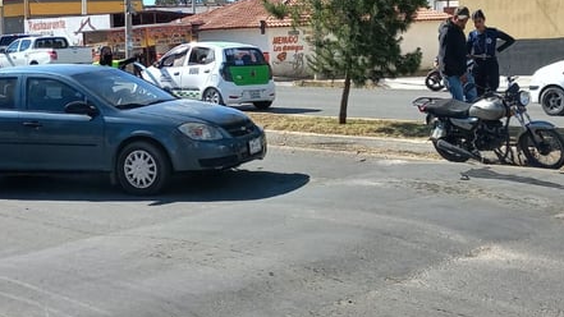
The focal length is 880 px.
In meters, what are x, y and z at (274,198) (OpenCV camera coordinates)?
(-0.07, 0.39, 8.80)

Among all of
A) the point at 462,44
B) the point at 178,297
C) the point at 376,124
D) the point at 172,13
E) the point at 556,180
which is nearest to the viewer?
the point at 178,297

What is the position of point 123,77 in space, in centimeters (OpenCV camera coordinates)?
(-182, -94, 1016)

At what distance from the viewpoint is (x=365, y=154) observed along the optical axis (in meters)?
11.5

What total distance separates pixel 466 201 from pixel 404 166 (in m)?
2.18

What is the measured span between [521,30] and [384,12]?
19885mm

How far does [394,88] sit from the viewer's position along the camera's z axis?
27.1 metres

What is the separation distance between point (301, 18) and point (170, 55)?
24.1 feet

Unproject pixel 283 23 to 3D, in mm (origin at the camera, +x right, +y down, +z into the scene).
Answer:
(51, -5528, 35614)

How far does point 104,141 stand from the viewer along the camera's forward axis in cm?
932

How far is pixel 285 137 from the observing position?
13.1 metres

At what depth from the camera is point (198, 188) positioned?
31.5 ft

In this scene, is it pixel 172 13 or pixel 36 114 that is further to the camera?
pixel 172 13

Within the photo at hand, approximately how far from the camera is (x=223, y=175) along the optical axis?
33.6 ft

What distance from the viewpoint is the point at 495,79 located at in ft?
38.5

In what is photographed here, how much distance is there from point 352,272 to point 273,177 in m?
4.13

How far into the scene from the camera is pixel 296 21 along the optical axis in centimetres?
1356

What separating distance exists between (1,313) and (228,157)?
3.98 m

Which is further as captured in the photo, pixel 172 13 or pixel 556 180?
pixel 172 13

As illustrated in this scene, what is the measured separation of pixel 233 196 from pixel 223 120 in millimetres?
858

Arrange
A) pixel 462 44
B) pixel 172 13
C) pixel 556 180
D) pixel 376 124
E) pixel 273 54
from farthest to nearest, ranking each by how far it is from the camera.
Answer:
pixel 172 13
pixel 273 54
pixel 376 124
pixel 462 44
pixel 556 180

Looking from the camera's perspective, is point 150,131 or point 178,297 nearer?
point 178,297

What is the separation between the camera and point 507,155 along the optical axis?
33.3 ft
